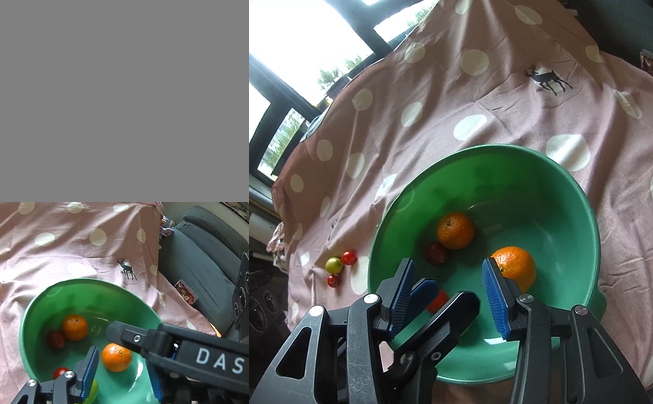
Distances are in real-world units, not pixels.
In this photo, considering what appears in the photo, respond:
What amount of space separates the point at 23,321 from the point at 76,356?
103 millimetres

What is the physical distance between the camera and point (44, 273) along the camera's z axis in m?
0.266

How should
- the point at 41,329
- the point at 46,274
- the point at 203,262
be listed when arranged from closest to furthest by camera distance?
the point at 41,329 < the point at 46,274 < the point at 203,262

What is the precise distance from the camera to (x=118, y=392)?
16.1cm

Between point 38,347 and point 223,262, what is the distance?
935 mm

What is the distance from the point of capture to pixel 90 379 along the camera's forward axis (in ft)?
0.244

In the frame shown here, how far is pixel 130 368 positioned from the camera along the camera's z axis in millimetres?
197

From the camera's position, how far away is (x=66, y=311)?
205mm

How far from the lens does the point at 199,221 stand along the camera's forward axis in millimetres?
683

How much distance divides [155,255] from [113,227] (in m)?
0.242

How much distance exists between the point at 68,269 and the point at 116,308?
0.186 m

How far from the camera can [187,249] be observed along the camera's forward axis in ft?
2.126

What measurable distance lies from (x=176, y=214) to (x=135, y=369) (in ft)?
4.167

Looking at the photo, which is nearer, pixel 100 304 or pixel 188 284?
pixel 100 304

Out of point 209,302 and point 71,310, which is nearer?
point 71,310

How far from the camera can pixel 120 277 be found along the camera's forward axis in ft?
1.376

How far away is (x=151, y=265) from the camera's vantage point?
58.7cm

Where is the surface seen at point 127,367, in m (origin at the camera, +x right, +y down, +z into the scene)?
(0.005, 0.097, 0.178)

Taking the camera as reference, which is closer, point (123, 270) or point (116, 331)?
point (116, 331)

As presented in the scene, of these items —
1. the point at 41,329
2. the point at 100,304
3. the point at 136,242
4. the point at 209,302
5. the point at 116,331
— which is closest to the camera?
the point at 116,331

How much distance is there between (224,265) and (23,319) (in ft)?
3.027

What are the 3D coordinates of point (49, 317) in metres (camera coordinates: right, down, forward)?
(-0.113, 0.019, 0.174)

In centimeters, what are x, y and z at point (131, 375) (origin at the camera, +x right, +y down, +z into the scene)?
(1.2, 11.8, 18.9)
